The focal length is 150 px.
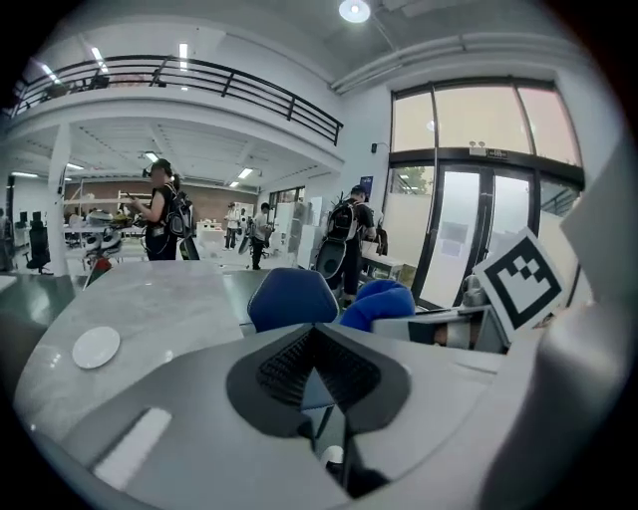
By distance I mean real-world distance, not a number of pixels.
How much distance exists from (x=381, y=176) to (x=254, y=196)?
5.207m

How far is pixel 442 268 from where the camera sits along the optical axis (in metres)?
2.032

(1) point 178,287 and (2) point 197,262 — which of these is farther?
(2) point 197,262

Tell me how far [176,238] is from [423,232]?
10.937ft

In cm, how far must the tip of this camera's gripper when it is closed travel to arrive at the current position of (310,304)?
67.0

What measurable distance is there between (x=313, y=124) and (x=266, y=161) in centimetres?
166.1

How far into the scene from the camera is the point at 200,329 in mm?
344

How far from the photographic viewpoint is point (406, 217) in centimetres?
244.7

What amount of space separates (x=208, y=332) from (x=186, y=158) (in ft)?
16.804

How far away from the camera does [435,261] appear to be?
2.113m

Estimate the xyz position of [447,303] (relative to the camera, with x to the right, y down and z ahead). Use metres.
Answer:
(2.183, 0.795, 1.952)

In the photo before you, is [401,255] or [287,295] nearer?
[287,295]

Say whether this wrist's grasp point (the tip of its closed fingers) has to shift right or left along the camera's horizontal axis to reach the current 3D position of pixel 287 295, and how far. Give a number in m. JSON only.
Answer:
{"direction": "left", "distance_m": 0.142}

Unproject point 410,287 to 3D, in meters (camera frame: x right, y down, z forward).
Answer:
(1.726, 0.582, 2.429)

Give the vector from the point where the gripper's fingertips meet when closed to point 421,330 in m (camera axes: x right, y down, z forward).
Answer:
(0.090, 0.016, 0.003)

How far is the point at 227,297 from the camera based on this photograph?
546 mm

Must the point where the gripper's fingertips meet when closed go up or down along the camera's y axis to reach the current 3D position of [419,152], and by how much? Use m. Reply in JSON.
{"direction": "up", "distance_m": 1.899}

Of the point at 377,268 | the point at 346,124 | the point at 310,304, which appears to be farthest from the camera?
the point at 346,124

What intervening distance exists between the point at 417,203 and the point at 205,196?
22.992 feet

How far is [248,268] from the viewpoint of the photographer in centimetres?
346.7

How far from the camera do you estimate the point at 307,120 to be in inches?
99.11

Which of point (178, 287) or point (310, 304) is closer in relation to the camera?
point (178, 287)

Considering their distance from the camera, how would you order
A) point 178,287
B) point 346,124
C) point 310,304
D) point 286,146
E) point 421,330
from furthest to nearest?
1. point 346,124
2. point 286,146
3. point 310,304
4. point 178,287
5. point 421,330

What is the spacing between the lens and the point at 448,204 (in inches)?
75.03

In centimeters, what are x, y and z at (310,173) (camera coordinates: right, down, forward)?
(-12.1, -232.5, 397.1)

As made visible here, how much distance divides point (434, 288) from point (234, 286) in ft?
10.627

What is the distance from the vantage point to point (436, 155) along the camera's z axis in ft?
6.044
